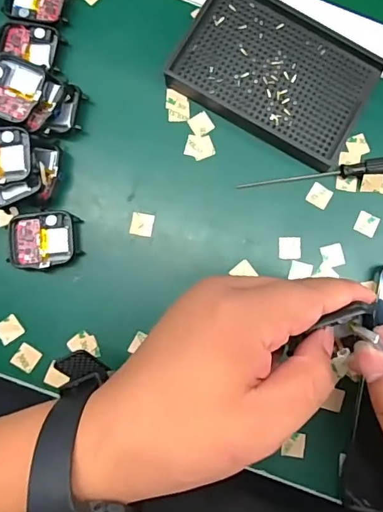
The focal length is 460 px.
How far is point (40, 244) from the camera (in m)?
0.307
